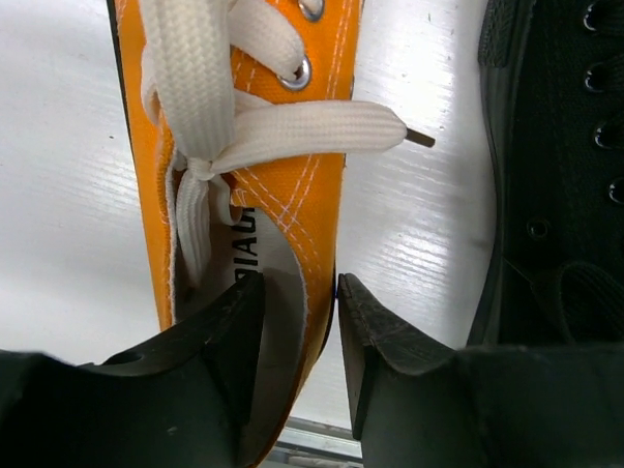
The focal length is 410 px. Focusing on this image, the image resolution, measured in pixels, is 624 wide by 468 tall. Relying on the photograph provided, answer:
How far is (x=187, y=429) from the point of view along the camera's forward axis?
0.069 meters

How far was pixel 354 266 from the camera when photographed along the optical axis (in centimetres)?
17.8

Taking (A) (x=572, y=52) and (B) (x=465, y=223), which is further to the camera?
(B) (x=465, y=223)

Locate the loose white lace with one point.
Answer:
(292, 128)

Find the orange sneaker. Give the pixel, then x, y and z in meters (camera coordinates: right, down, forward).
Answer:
(292, 211), at (-0.005, -0.006, 0.103)

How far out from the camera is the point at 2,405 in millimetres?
34

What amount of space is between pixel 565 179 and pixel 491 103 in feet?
0.136

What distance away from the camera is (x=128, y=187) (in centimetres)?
16.4

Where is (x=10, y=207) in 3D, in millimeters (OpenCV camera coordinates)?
(-123, -11, 165)

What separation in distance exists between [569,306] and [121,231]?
16.7cm

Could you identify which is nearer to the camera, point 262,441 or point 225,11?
point 225,11

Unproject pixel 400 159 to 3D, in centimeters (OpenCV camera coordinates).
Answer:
(3.6, -3.0, 16.4)

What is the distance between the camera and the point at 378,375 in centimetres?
6.3

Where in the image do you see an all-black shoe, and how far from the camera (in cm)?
(561, 191), 12.5 cm

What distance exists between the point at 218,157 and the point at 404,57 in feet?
0.321

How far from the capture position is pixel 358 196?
0.168 meters

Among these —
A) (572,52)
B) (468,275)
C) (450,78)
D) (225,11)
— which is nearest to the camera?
(225,11)

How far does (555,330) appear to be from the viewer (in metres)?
0.124

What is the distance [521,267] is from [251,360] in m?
0.097

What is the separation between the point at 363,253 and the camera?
0.577 ft
